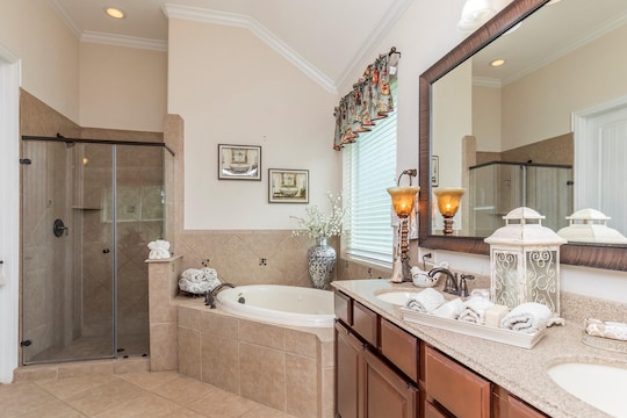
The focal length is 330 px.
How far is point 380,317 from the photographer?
1337 mm

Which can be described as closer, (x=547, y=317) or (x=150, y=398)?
(x=547, y=317)

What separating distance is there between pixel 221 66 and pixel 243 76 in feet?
0.78

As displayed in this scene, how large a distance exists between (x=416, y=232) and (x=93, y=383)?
2637 millimetres

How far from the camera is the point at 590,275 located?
43.6 inches

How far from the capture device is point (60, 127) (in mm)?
3171

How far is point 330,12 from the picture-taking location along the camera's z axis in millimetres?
2773

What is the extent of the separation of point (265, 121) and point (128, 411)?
9.14 ft

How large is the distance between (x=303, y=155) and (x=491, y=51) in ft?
7.42

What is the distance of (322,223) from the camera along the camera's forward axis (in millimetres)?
3337

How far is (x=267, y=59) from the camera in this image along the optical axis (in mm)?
3577

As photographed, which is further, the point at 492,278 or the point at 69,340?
the point at 69,340

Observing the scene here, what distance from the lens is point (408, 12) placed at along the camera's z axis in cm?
223

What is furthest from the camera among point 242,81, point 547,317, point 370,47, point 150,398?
point 242,81

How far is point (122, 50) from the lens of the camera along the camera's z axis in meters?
3.73

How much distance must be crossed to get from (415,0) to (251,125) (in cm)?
192

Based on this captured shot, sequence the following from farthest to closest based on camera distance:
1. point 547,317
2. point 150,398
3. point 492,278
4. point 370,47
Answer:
point 370,47 > point 150,398 > point 492,278 > point 547,317

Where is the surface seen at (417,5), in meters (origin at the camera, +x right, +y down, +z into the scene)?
(0.65, -1.28, 2.12)

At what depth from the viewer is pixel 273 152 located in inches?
139

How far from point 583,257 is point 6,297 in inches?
140

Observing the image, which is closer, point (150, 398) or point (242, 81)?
point (150, 398)

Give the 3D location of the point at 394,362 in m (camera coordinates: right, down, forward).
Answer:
(0.30, 0.58, 1.21)

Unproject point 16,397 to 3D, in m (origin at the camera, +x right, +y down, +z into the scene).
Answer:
(-2.07, 1.32, 2.17)
